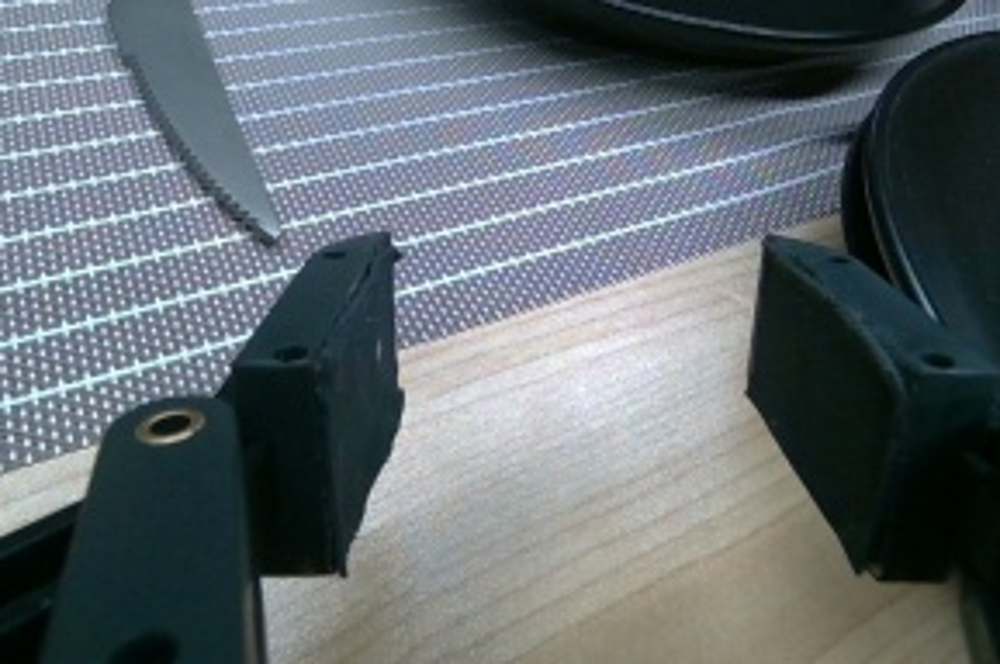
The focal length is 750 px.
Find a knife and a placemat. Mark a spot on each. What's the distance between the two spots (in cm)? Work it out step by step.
Knife: at (153, 15), depth ≈ 19.9 cm
Placemat: at (565, 160), depth ≈ 18.7 cm
Difference across the image ≈ 11.6 cm
Depth difference = 19.9 − 18.7 = 1.2 cm
Distance = √(difference across the image² + depth difference²) = √(11.6² + 1.2²) = 11.7 cm
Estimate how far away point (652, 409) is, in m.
0.140
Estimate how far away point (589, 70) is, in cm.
21.7
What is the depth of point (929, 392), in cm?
6.8
